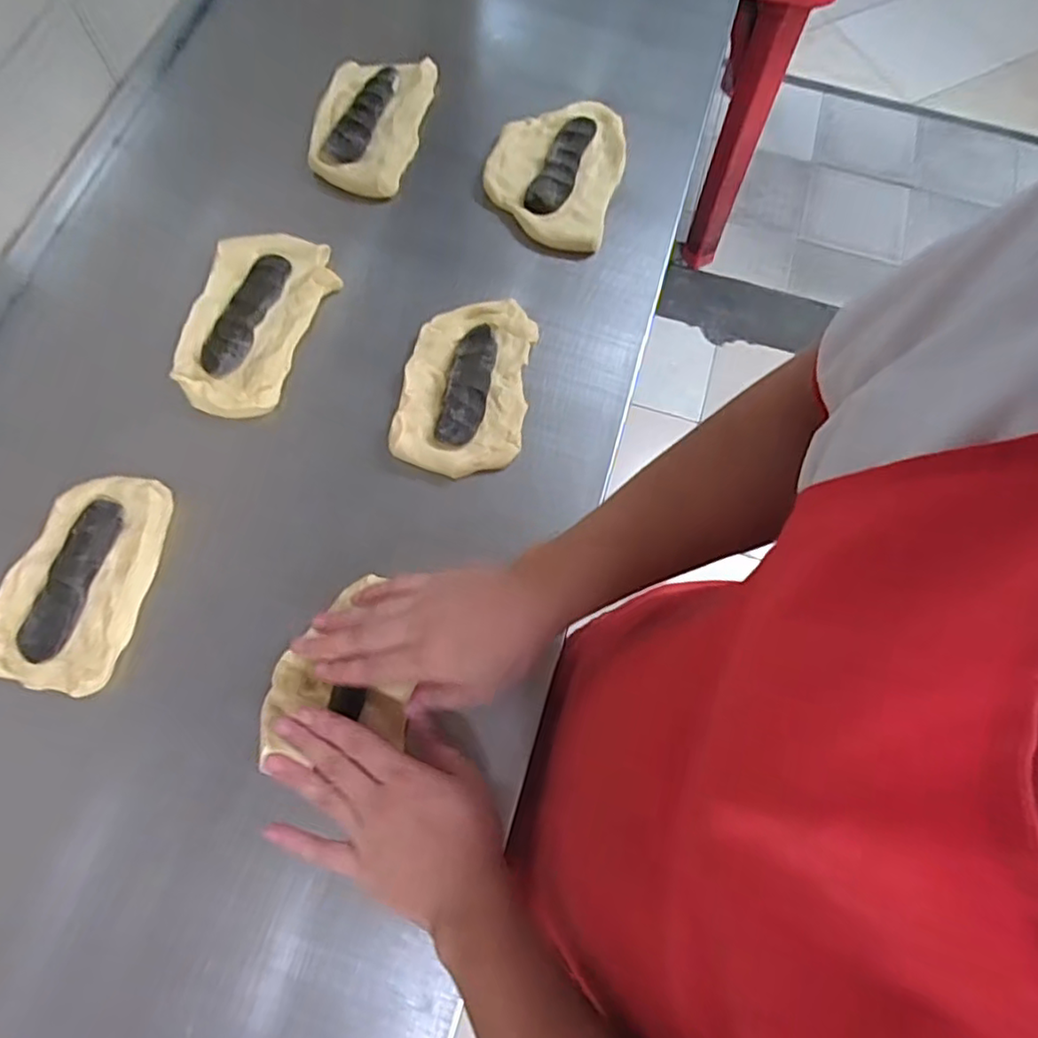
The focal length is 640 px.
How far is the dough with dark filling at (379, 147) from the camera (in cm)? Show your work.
Edge pixels: (424, 58), (379, 200)
Physical size ≈ 16.3 cm
Apparent size = √((424 - 379)² + (200 - 58)²) = 149 px
Distance from the camera = focal length × physical size / apparent size = 640 × 16.3 / 149 = 70.0 cm
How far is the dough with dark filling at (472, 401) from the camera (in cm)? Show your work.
Edge pixels: (464, 305), (464, 477)
Physical size ≈ 16.3 cm
Apparent size = 477 - 305 = 172 px
Distance from the camera = focal length × physical size / apparent size = 640 × 16.3 / 172 = 60.7 cm
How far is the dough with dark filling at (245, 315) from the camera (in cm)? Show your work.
Edge pixels: (292, 236), (216, 416)
Physical size ≈ 19.0 cm
Apparent size = √((292 - 216)² + (416 - 236)²) = 195 px
Distance from the camera = focal length × physical size / apparent size = 640 × 19.0 / 195 = 62.4 cm
